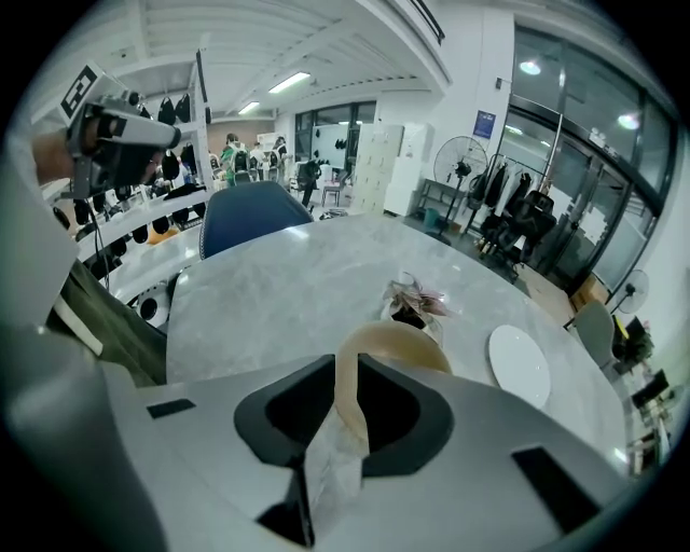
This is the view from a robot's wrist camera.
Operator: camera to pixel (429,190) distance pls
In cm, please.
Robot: 256.5 centimetres
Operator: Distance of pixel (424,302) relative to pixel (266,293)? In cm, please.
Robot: 23.3 centimetres
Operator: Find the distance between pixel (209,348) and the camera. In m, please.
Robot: 0.169 metres
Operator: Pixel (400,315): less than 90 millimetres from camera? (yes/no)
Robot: no
